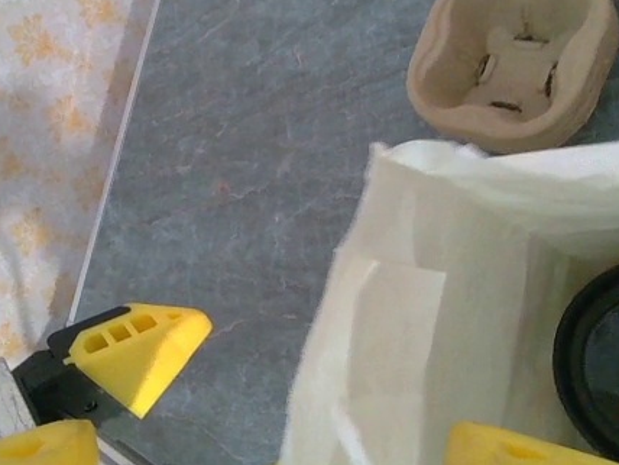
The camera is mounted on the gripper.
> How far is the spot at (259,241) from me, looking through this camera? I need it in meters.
0.500 meters.
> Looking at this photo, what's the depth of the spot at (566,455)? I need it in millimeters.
79 millimeters.
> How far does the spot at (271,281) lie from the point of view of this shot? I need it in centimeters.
48.5 centimeters.
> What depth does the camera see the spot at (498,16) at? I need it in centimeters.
36.5 centimeters.
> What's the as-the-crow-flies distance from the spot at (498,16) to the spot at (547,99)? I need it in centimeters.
6.2 centimeters.
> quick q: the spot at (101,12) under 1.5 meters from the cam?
Yes.
